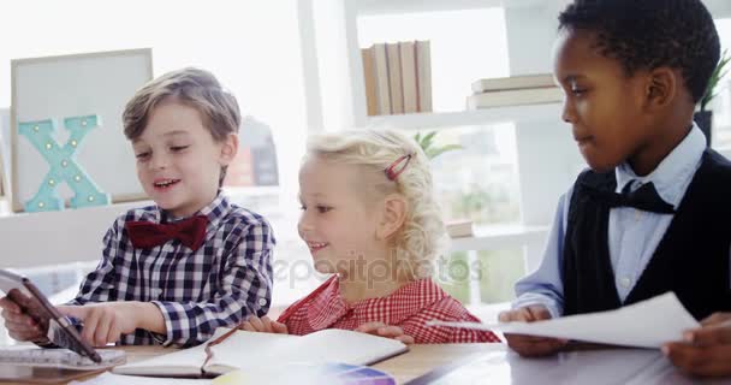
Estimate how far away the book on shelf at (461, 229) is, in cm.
242.8
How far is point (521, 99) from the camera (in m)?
2.428
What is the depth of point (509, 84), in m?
2.434
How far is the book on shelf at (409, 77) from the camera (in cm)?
244.3
